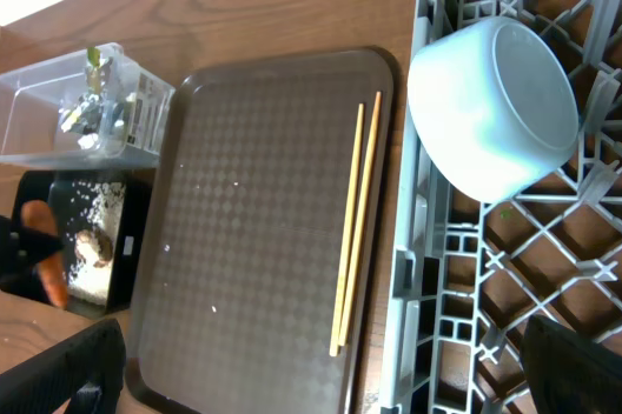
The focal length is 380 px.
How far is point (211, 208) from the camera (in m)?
0.447
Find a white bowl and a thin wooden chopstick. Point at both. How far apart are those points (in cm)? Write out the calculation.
White bowl: pixel (489, 89), depth ≈ 20.1 cm
Thin wooden chopstick: pixel (361, 109), depth ≈ 37.5 cm
Offset across the image ≈ 6.3 cm
Depth offset = 37.5 − 20.1 = 17.4 cm
Total distance = √(offset across the image² + depth offset²) = √(6.3² + 17.4²) = 18.5 cm
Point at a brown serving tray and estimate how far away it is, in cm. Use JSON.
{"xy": [230, 364], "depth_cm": 40.1}
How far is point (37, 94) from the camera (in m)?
0.600
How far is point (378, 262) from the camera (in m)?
0.347
